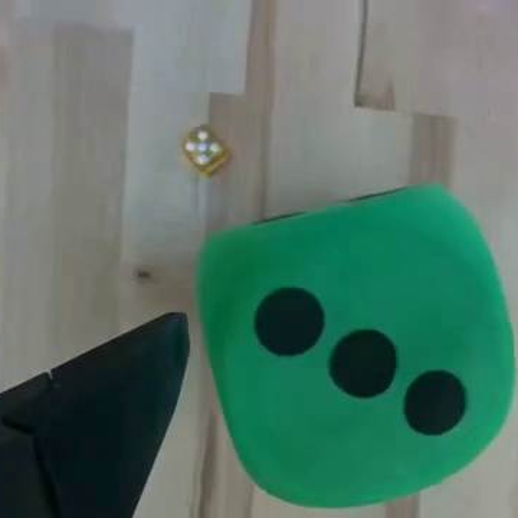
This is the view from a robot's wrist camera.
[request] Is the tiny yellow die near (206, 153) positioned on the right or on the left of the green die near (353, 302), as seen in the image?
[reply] Left.
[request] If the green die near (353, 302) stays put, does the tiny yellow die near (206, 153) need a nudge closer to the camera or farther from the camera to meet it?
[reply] Closer.
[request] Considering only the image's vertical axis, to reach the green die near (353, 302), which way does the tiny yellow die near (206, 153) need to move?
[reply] Down.
